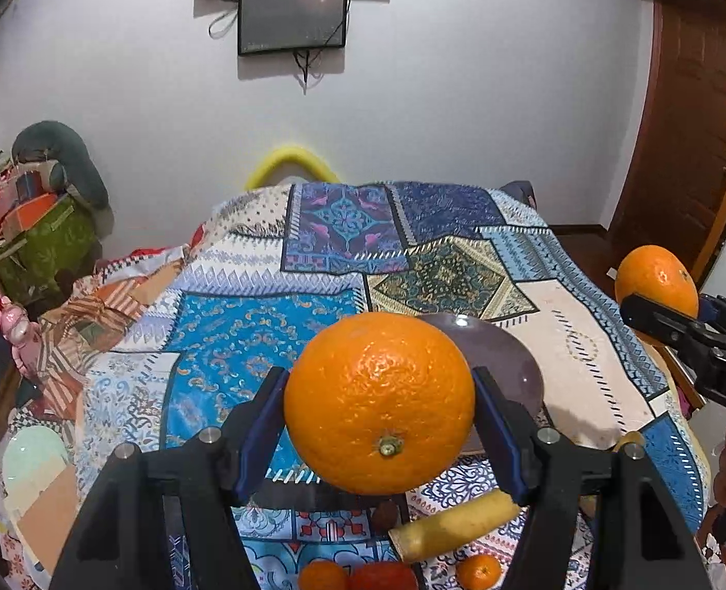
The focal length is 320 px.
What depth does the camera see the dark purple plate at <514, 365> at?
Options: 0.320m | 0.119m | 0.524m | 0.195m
0.320m
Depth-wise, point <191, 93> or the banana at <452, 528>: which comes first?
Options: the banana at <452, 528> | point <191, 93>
the banana at <452, 528>
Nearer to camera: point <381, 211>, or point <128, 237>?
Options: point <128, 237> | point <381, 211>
point <381, 211>
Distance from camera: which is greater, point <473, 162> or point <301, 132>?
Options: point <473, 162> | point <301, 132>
point <473, 162>
